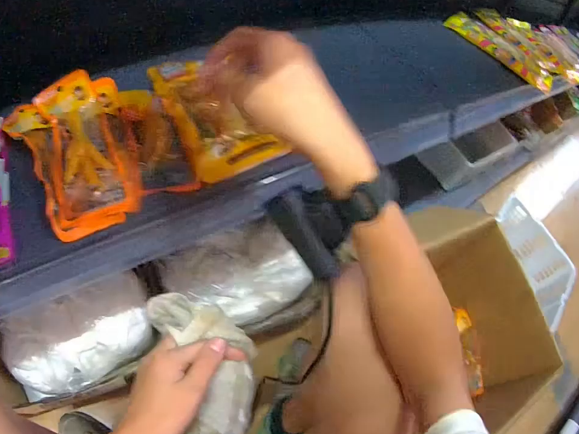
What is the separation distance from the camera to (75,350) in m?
0.433

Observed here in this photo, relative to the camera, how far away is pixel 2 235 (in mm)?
262

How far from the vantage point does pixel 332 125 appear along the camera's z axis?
24.6cm

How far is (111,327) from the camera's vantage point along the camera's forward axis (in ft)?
1.467

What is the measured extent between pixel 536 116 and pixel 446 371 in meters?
1.376

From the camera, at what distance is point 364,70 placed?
0.573m

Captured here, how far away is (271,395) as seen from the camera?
65.9 cm

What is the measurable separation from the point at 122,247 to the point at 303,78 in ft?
0.821

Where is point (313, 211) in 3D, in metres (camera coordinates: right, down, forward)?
(0.016, -0.004, 0.258)

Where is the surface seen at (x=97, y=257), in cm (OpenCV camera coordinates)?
(-19.9, 4.2, 35.0)

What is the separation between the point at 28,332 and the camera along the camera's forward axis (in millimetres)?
431

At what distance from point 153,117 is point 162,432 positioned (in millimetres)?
320

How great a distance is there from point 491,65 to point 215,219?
674mm

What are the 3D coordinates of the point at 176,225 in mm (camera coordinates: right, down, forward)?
(-116, 9, 372)

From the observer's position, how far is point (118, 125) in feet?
1.244

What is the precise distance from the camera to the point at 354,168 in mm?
249
